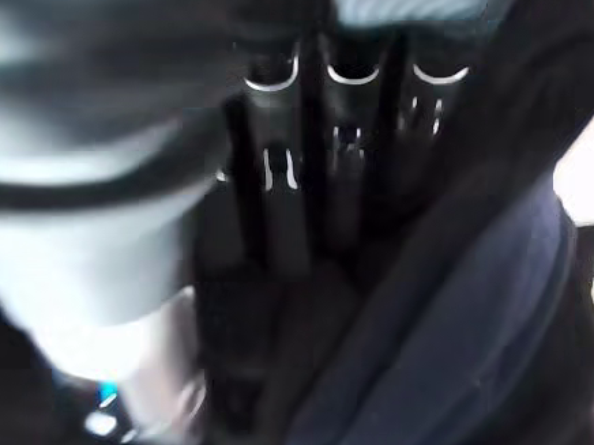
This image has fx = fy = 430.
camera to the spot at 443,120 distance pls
9.1 cm
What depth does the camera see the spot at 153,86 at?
5.8 cm
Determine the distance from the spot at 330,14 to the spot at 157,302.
6.5 cm
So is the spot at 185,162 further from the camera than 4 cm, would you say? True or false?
true
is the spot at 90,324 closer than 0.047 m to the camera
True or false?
false
